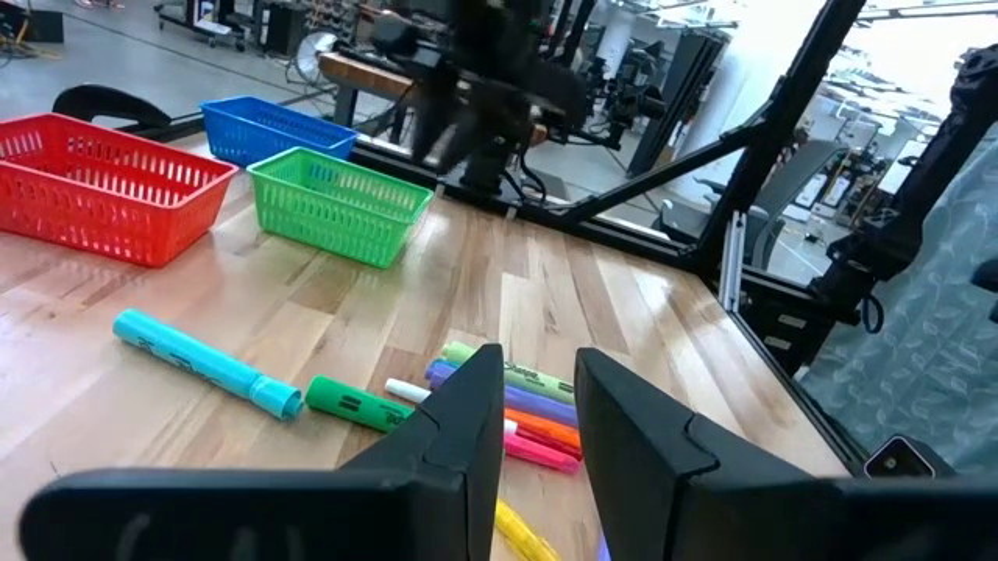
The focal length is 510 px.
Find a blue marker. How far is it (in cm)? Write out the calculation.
Pixel: (141, 329)
Endpoints: (116, 318), (300, 410)
Apparent size = sqrt((300 - 116)**2 + (410 - 318)**2) = 206 px
Physical size ~ 12.5 cm
Depth = focal length * physical size / apparent size = 510 * 12.5 / 206 = 30.9 cm
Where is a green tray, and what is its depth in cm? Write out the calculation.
Pixel: (334, 204)
Endpoints: (253, 179), (410, 230)
Apparent size = sqrt((410 - 253)**2 + (230 - 179)**2) = 165 px
Physical size ~ 14.5 cm
Depth = focal length * physical size / apparent size = 510 * 14.5 / 165 = 44.8 cm
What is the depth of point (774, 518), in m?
0.044
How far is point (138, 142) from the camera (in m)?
0.431
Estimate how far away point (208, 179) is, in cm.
44.2
